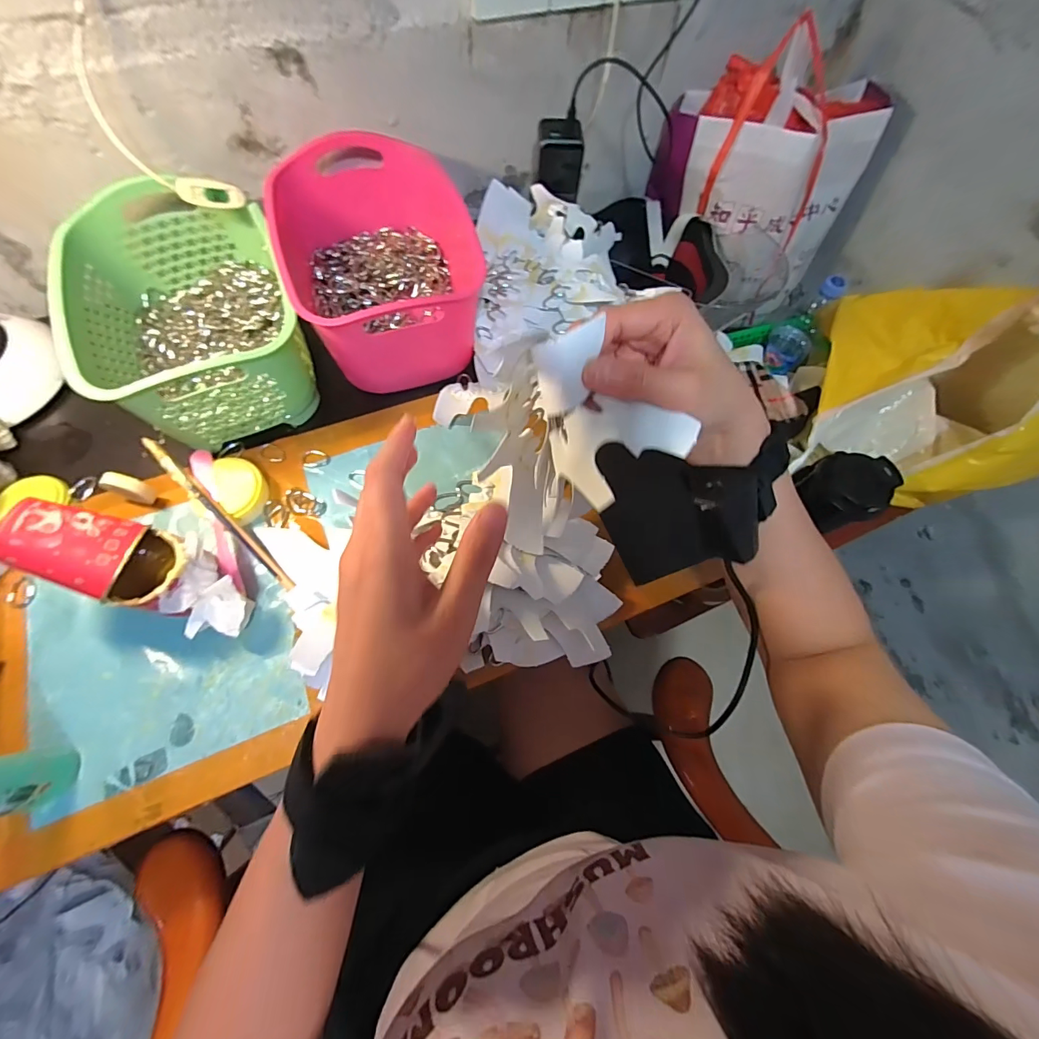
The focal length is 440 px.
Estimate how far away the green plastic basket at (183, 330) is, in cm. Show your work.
Edges: (176, 176), (176, 441)
Physical size ≈ 28.4 cm
Apparent size = 441 - 176 = 265 px
Depth = focal length · physical size / apparent size = 440 · 28.4 / 265 = 47.2 cm
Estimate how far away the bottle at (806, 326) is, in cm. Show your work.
Edges: (765, 365), (847, 287)
Physical size ≈ 18.6 cm
Apparent size = √((847 - 765)² + (365 - 287)²) = 113 px
Depth = focal length · physical size / apparent size = 440 · 18.6 / 113 = 72.4 cm
